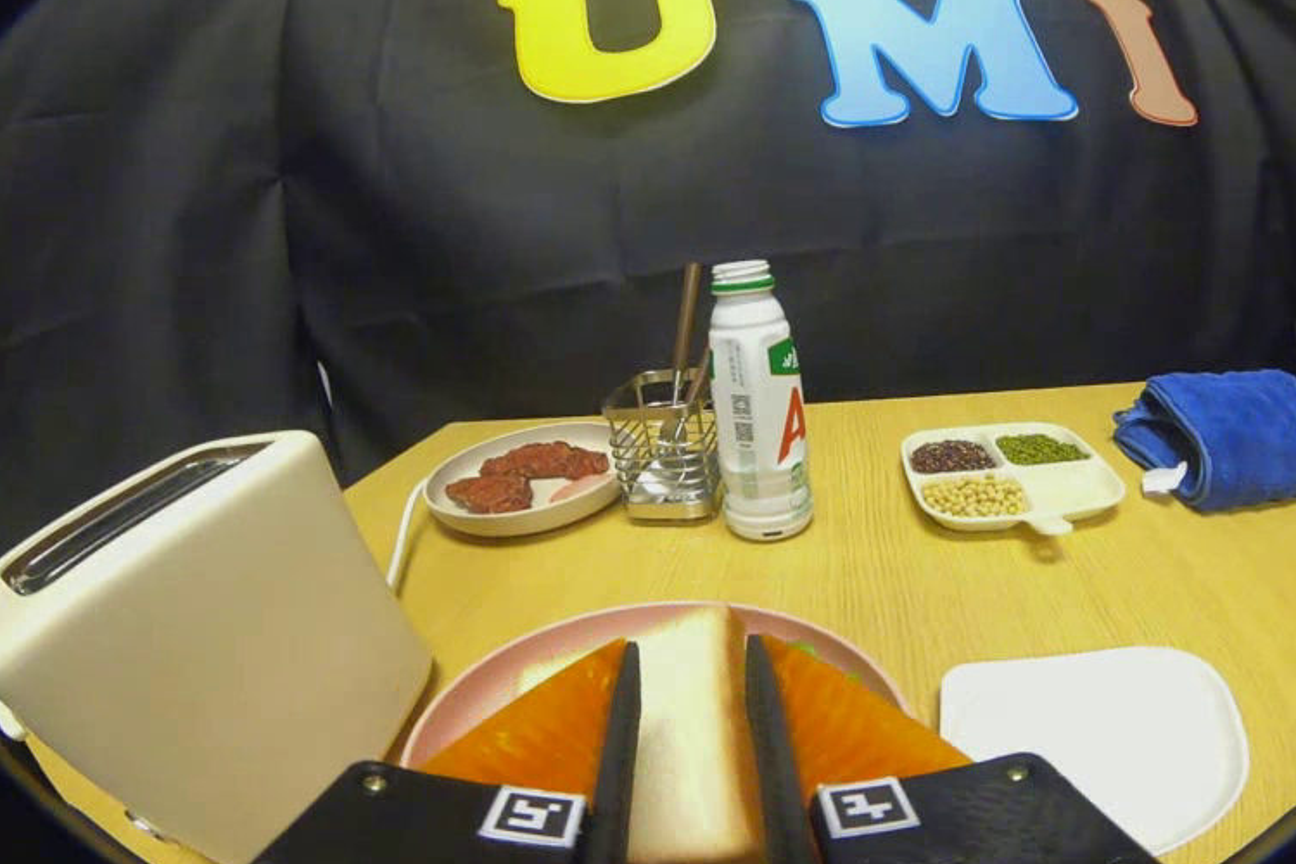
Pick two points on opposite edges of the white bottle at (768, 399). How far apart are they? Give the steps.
Real span ≈ 5.8 cm
Endpoints: (715, 405), (802, 396)
Span in the image = √((802 − 715)² + (405 − 396)²) = 87 px
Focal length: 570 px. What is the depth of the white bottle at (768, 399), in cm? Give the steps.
Depth = focal length × real span ÷ span in the image = 570 × 5.8 ÷ 87 = 38.0 cm
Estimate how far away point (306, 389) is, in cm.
84.4
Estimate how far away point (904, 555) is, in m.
0.351
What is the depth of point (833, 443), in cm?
55.3
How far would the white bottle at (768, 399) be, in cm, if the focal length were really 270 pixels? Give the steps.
Depth = focal length × real span ÷ span in the image = 270 × 5.8 ÷ 87 = 18.0 cm
